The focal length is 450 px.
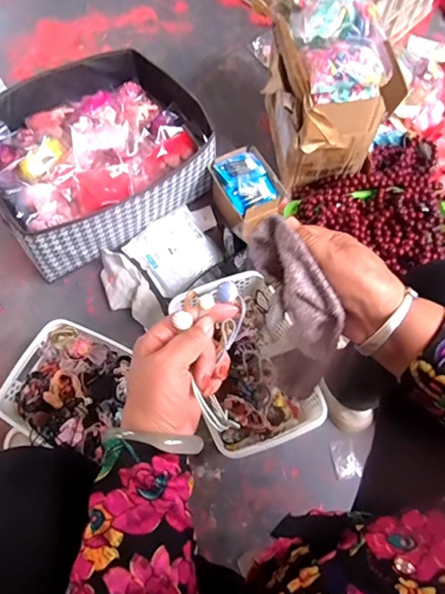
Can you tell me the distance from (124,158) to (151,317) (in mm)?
312

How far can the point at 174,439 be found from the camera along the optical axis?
32.6 cm

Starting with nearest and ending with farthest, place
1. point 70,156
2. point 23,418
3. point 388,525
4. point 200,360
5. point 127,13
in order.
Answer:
point 388,525, point 200,360, point 23,418, point 70,156, point 127,13

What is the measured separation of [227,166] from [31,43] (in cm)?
75.0

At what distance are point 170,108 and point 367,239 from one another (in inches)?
19.67

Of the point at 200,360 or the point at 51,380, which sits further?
the point at 51,380

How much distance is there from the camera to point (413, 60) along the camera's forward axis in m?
1.131

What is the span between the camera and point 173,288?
0.895m

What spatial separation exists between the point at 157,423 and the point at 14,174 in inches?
28.57

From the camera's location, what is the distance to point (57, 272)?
89.4 centimetres

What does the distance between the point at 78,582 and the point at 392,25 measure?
135.1cm

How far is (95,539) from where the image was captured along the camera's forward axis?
292 mm

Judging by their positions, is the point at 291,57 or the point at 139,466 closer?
the point at 139,466

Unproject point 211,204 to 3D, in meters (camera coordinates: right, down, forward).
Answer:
(-0.026, -0.205, 1.011)

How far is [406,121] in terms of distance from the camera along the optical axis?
1.108m

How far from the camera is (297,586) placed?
28.7cm

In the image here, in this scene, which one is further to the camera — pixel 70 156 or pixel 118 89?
pixel 118 89

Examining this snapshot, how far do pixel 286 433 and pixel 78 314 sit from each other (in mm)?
466

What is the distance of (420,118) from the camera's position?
3.568 ft

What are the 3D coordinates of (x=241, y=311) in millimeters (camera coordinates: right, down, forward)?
(15, 12, 370)

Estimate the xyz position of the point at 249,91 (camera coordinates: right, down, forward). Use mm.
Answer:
(68, -524, 1179)

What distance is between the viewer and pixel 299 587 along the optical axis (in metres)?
0.283

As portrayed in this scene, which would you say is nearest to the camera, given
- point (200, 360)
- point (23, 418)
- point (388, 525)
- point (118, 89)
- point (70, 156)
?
point (388, 525)
